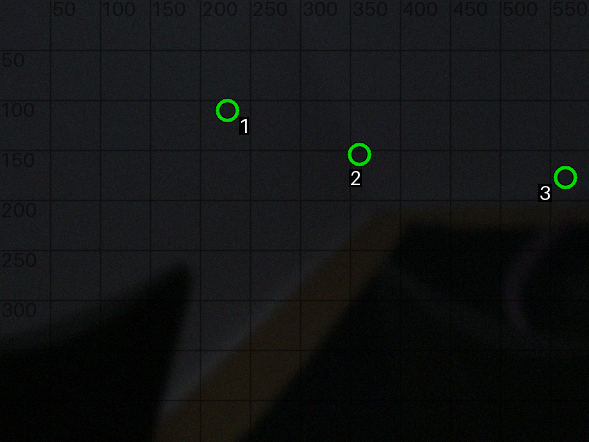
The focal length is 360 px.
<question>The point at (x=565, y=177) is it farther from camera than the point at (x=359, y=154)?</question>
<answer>nope</answer>
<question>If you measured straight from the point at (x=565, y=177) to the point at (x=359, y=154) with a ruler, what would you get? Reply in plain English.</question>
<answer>I get 51.0 centimetres.</answer>
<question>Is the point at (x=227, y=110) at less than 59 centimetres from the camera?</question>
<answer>nope</answer>
